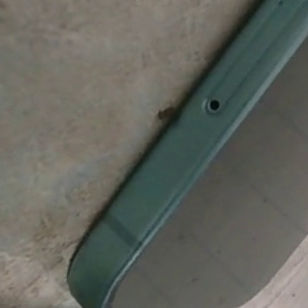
Input: Camera distance of the teal phone near column 243, row 127? Give it in cm. Leave out the unit.
Output: 6.9
Input: Camera distance of the spot at pixel column 126, row 152? Give it in cm. Leave out the unit.
Output: 6.8
Input: Camera distance of the spot at pixel column 74, row 88? Give it in cm. Leave out the unit.
Output: 5.6
Input: Camera distance of the spot at pixel column 163, row 101? Give it in cm. Leave out the unit.
Output: 6.7
Input: Camera distance of the spot at pixel column 91, row 265? Give it in cm. Leave out the unit.
Output: 7.3
